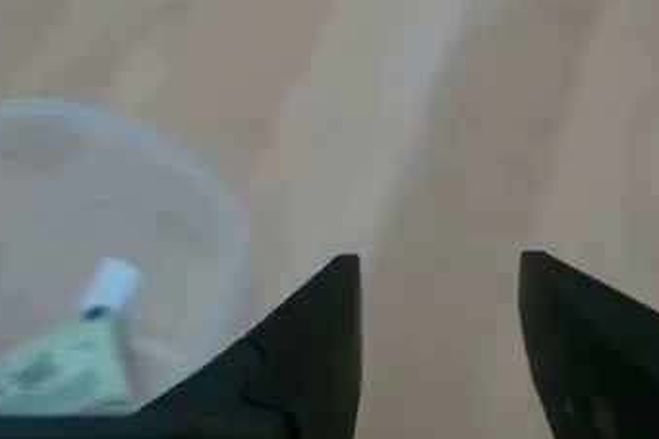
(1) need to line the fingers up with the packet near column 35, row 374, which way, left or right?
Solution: Left.
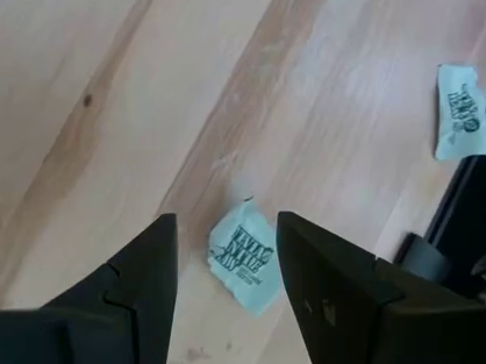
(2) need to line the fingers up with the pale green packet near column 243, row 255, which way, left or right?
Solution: Right.
